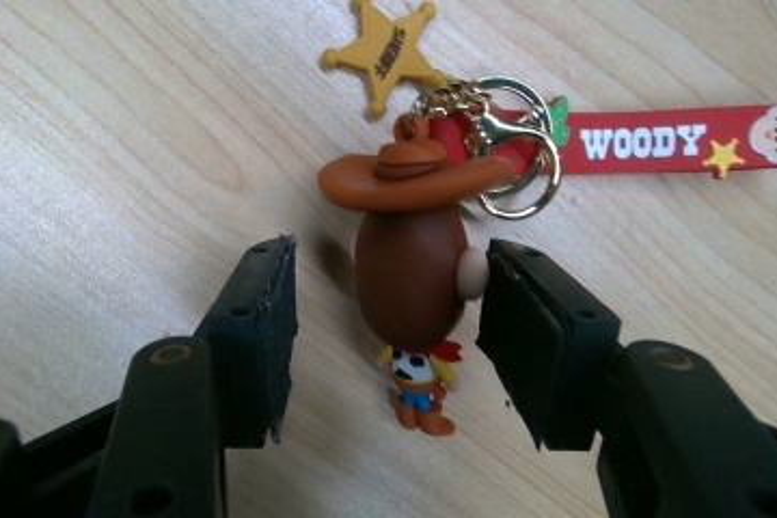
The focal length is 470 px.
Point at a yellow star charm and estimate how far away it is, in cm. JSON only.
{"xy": [724, 156], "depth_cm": 12.3}
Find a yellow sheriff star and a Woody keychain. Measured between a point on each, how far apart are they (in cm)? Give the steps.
Yellow sheriff star: at (385, 55), depth ≈ 11.4 cm
Woody keychain: at (432, 279), depth ≈ 8.1 cm
Difference in the image plane ≈ 5.4 cm
Depth difference = 11.4 − 8.1 = 3.3 cm
Straight-line distance = √(difference in the image plane² + depth difference²) = √(5.4² + 3.3²) = 6.3 cm
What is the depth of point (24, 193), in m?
0.105
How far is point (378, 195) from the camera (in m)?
0.081
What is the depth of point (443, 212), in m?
0.081
